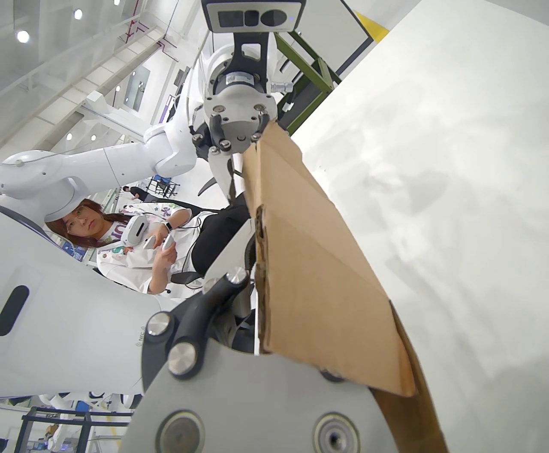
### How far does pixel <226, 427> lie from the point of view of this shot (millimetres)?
roughly 45 mm

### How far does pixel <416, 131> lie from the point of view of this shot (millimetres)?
roughly 279 mm

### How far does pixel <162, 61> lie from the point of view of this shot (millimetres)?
roughly 5040 mm

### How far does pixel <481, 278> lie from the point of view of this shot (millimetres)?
roughly 178 mm

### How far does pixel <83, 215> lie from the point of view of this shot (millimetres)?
roughly 808 mm

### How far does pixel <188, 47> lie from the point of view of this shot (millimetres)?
roughly 5017 mm

